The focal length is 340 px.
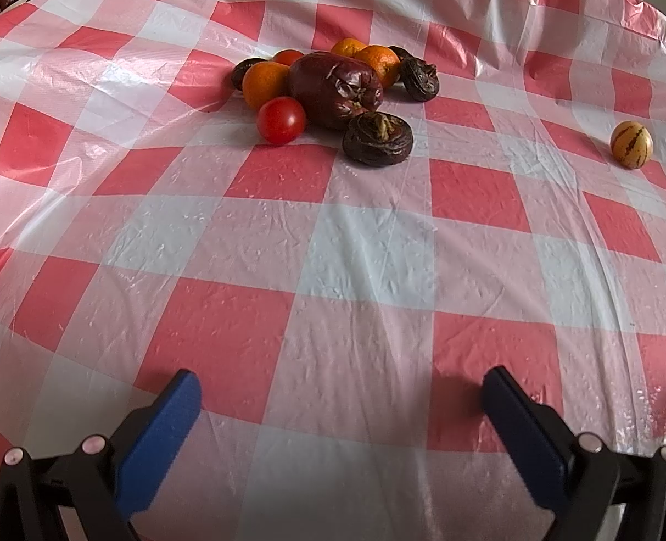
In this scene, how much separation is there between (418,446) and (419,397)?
1.8cm

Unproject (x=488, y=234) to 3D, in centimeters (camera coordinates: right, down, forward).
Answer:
(7.8, -1.9, 15.7)

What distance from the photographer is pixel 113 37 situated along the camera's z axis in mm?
184

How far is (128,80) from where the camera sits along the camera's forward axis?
19.4 cm

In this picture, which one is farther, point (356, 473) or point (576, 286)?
point (576, 286)

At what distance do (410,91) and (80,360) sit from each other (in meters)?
0.284

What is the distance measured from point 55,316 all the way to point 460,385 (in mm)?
195

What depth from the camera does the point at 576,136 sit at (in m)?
0.234

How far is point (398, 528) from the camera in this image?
3.23 inches

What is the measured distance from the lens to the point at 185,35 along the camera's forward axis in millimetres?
228

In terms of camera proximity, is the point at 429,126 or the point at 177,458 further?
the point at 429,126

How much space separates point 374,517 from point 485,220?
0.146 m

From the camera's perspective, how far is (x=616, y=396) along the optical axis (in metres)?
0.099

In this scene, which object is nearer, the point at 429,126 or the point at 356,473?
the point at 356,473

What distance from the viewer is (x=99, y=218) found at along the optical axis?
0.579ft

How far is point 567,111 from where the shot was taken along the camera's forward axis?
0.263m

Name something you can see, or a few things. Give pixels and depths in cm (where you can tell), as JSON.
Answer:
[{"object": "large wrinkled dark-red fruit", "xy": [334, 89], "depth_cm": 18.6}, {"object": "yellow striped fruit", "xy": [631, 145]}, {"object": "red tomato", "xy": [281, 120], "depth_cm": 19.1}, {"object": "dark wrinkled fruit", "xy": [378, 139], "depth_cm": 17.8}, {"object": "orange", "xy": [264, 83], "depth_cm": 21.2}, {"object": "red-and-white checked plastic cloth", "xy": [344, 268], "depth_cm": 14.5}]

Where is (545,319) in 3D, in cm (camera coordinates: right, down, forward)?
(9.3, 2.1, 12.6)
